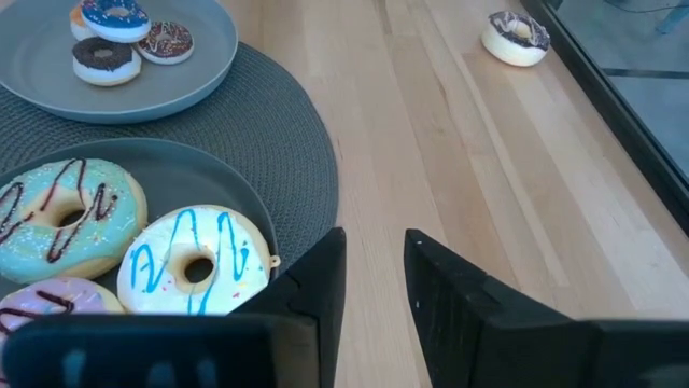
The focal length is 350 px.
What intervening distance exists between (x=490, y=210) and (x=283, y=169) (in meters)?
0.177

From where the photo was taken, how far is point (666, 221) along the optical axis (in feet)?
1.052

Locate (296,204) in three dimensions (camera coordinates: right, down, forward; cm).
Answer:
(-3.7, 0.8, 26.6)

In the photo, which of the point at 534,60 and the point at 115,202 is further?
the point at 534,60

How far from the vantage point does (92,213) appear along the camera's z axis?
20.1 centimetres

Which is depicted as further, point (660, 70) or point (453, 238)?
point (660, 70)

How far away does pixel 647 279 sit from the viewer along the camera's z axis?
28.2 centimetres

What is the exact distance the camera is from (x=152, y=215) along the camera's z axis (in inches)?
9.41

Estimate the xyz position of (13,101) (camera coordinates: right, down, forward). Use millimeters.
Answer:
(-267, -74, 277)

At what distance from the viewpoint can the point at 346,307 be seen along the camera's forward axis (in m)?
0.232

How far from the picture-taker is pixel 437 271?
0.077 m

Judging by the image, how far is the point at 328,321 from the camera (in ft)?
0.210

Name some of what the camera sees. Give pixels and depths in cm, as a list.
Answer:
- cream donut (194, 259): 21.1 cm

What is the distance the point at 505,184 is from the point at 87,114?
0.344 m

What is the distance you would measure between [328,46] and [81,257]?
1.002 ft

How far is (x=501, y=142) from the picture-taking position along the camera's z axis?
344 mm

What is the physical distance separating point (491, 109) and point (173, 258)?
33.2 cm

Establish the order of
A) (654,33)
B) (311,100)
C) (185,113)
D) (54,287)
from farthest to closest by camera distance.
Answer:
(654,33) → (311,100) → (185,113) → (54,287)
